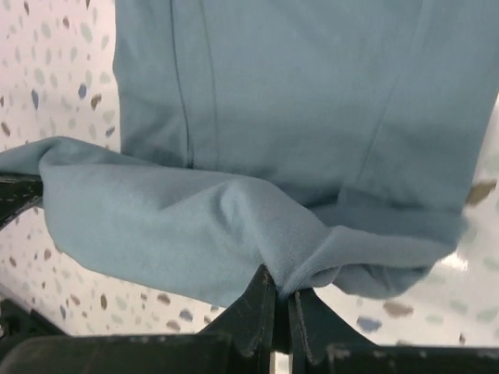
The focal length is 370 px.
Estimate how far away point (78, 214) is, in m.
0.234
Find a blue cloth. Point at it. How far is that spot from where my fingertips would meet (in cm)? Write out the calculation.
Where the fingertips would meet: pixel (282, 272), depth ≈ 14.9 cm
Blue cloth: pixel (301, 135), depth ≈ 26.2 cm
Forward = object depth − fingertip depth = 26.2 − 14.9 = 11.3 cm
Right of the fingertips ≈ 1.3 cm
Down from the fingertips ≈ -8.5 cm
Straight-line distance = √(forward² + right² + down²) = √(11.3² + 1.3² + (-8.5)²) = 14.2 cm
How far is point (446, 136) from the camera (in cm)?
21.6
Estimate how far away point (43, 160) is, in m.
0.241
